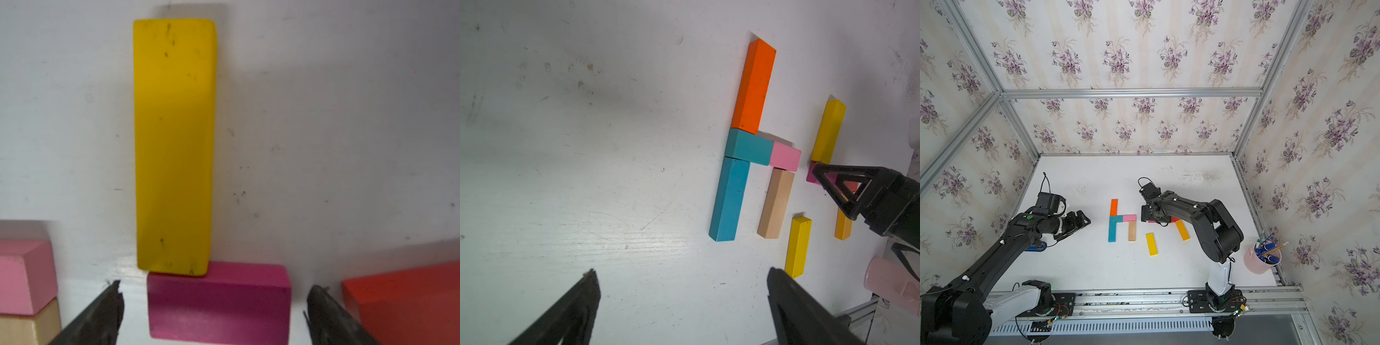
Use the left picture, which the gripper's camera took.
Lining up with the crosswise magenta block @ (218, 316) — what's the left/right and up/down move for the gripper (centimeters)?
0.0 centimetres left, 0.7 centimetres down.
